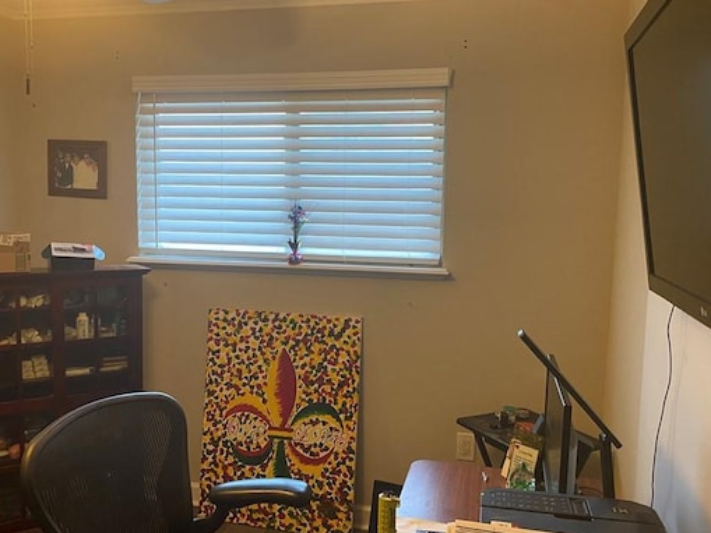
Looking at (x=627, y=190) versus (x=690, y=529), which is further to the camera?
(x=627, y=190)

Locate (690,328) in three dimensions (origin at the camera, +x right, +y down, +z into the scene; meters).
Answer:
(0.81, 0.15, 1.50)

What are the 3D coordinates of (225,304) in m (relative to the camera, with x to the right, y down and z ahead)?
(-0.65, 0.19, 3.05)

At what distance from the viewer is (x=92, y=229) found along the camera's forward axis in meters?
3.16

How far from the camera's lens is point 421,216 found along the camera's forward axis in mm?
2842

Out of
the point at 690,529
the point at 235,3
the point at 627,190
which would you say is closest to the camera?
the point at 690,529

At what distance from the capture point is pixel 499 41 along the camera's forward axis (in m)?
2.69

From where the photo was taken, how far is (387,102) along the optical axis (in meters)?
2.81

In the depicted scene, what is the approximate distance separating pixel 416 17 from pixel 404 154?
23.7 inches

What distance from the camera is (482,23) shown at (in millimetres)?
2694

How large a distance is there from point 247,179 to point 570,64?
5.08ft

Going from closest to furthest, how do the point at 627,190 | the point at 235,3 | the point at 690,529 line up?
1. the point at 690,529
2. the point at 627,190
3. the point at 235,3

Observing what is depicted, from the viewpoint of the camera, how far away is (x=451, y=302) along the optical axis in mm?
2827

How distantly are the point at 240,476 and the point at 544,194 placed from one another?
1.95 meters

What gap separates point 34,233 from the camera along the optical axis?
321 centimetres

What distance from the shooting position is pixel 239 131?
298 cm

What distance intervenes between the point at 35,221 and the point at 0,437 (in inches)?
45.4

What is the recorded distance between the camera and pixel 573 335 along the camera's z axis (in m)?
2.73

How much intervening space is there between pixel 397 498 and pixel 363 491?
5.51 ft

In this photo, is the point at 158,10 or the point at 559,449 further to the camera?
the point at 158,10

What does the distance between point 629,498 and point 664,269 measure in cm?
104

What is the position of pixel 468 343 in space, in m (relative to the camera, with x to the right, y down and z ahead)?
(0.52, 0.36, 2.83)
